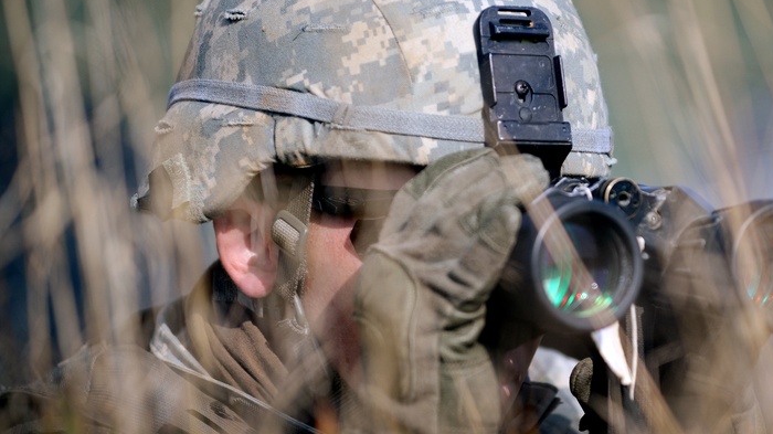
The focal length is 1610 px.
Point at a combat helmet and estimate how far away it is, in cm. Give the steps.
Location: (351, 60)
Opposite edges: (159, 123), (573, 7)
Size in pixels = √((573 − 159)² + (123 − 7)²) = 430 px
Real size ≈ 24.8 cm
Depth = focal length × real size ÷ size in pixels = 1610 × 24.8 ÷ 430 = 92.9 cm
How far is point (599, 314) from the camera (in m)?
0.77
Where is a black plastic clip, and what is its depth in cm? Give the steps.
Location: (521, 84)
Opposite edges: (504, 7), (550, 175)
Size in pixels = √((550 − 504)² + (175 − 7)²) = 174 px
Real size ≈ 9.9 cm
Depth = focal length × real size ÷ size in pixels = 1610 × 9.9 ÷ 174 = 91.6 cm
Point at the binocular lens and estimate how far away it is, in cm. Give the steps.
Location: (575, 266)
Opposite edges: (537, 323), (615, 211)
Size in pixels = √((615 − 537)² + (323 − 211)²) = 136 px
Real size ≈ 6.5 cm
Depth = focal length × real size ÷ size in pixels = 1610 × 6.5 ÷ 136 = 76.9 cm
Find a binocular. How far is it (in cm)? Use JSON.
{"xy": [634, 219], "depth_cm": 81.4}
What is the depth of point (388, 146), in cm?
90.1
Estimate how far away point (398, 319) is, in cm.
77.8
